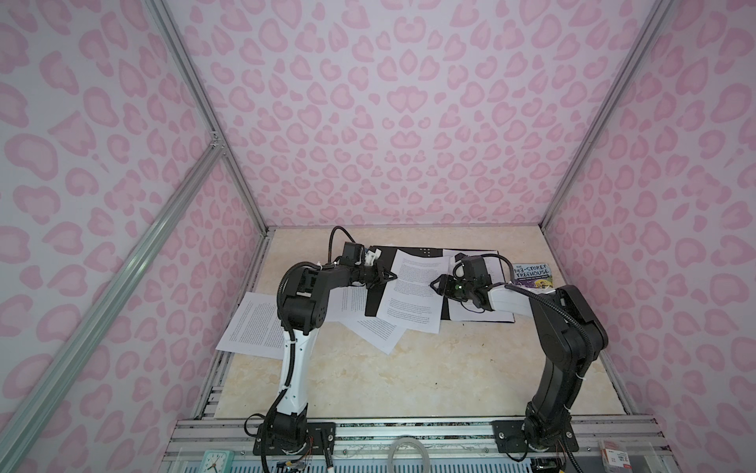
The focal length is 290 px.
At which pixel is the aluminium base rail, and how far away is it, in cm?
(473, 442), 74.8 cm
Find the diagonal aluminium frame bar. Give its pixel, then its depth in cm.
(215, 149), 90.9 cm
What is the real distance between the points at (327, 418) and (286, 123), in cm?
88.0
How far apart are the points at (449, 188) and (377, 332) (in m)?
0.602
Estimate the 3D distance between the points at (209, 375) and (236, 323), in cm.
16.4
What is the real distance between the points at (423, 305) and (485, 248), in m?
0.371
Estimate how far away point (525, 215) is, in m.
1.245
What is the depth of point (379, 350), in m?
0.899
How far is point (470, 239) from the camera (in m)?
1.201
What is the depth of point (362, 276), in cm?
96.4
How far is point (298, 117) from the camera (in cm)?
92.4
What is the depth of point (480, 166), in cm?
106.6
